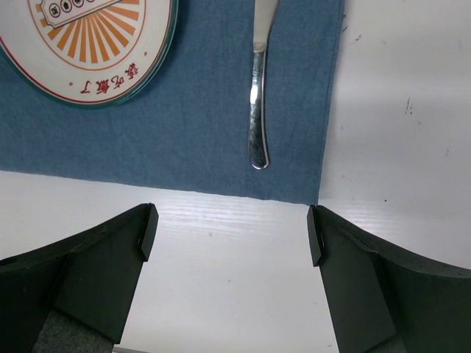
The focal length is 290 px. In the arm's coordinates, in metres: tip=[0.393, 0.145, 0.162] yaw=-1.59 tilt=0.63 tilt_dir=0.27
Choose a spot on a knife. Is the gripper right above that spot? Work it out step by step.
Knife: at (257, 104)
Going straight down, the gripper lands at: (266, 157)
Error right in the picture ~ -0.010 m
Error up in the picture ~ 0.049 m
Picture right, in the arm's axes = (cos(yaw), sin(yaw)) = (cos(-1.59), sin(-1.59)) = (-0.019, -1.000)
Picture up, in the arm's axes = (-sin(yaw), cos(yaw)) = (1.000, -0.019)
Move = error right * picture right + error up * picture up = -0.010 * (-0.019, -1.000) + 0.049 * (1.000, -0.019) = (0.049, 0.009) m
Target = tip + move = (0.393, 0.145) + (0.049, 0.009) = (0.442, 0.154) m
Length of the move = sqrt(0.049**2 + 0.009**2) = 0.050 m
Lined up (within 0.02 m)? 0.050 >= 0.02, so no
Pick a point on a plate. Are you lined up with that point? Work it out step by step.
Plate: at (90, 53)
Going straight down, the gripper lands at: (266, 157)
Error right in the picture ~ -0.176 m
Error up in the picture ~ 0.098 m
Picture right, in the arm's axes = (cos(yaw), sin(yaw)) = (cos(-1.59), sin(-1.59)) = (-0.019, -1.000)
Picture up, in the arm's axes = (-sin(yaw), cos(yaw)) = (1.000, -0.019)
Move = error right * picture right + error up * picture up = -0.176 * (-0.019, -1.000) + 0.098 * (1.000, -0.019) = (0.101, 0.174) m
Target = tip + move = (0.393, 0.145) + (0.101, 0.174) = (0.494, 0.319) m
Length of the move = sqrt(0.101**2 + 0.174**2) = 0.201 m
Lined up (within 0.02 m)? 0.201 >= 0.02, so no
